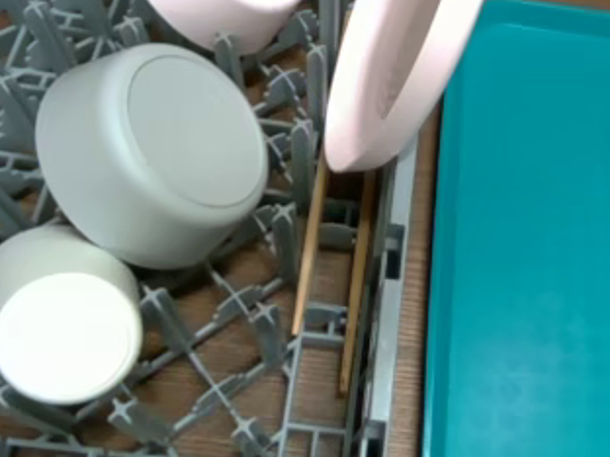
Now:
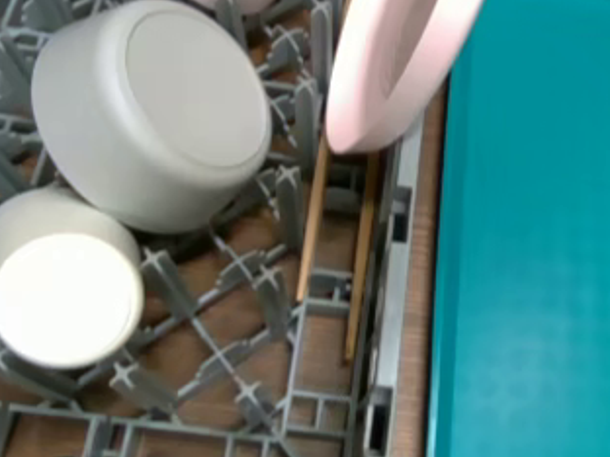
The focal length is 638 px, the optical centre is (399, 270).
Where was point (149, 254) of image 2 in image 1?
[148, 292]
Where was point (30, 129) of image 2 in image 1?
[32, 167]
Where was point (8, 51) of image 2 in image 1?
[13, 92]
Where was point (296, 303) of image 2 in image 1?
[291, 337]
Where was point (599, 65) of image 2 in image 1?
[587, 101]
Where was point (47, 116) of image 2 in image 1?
[50, 158]
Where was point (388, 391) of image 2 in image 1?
[381, 424]
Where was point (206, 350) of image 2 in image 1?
[203, 384]
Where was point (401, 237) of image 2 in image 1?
[394, 274]
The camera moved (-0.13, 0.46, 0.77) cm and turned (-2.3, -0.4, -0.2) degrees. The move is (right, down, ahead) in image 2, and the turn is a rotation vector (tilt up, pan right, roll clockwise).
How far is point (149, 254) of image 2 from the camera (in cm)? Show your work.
In image 1: (148, 292)
Lens distortion: small
Corrected for the turn = (148, 292) rotated by (2.3, 0.4, 0.2) degrees = (153, 265)
Shift in y = 265 − 254 = 11 px
Pixels from centre = 265 − 270 = -5 px
Depth = (focal length × move down − pixels from centre × move ahead) / shift = (638 × 0.46 − (-5) × 0.77) / 11 = (293.48 − (-3.85)) / 11 = 297.33 / 11 = 27.0 cm
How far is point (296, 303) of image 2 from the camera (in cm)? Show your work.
In image 1: (291, 337)
Lens distortion: small
Corrected for the turn = (291, 337) rotated by (2.3, 0.4, 0.2) degrees = (296, 311)
Shift in y = 311 − 303 = 8 px, too small to triangulate
Depth ≈ 37.0 cm
